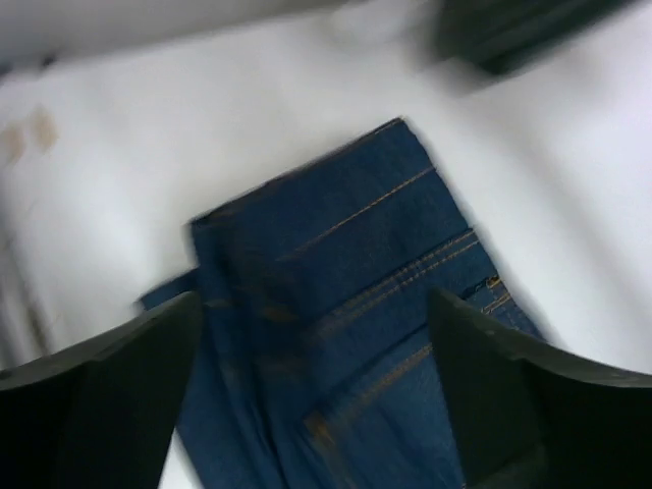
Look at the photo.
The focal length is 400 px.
<question>Check whether the distance from the camera to the surface at (x=592, y=212) is below 60 centimeters.</question>
<answer>yes</answer>
<question>Where along the depth axis is the surface at (x=380, y=329), counting from the camera (cm)? No need to be exact. Number only.</question>
<answer>25</answer>
<question>Can you tell how far the surface at (x=292, y=31) is from the camera (cm)? No need to be exact. Number only.</question>
<answer>32</answer>
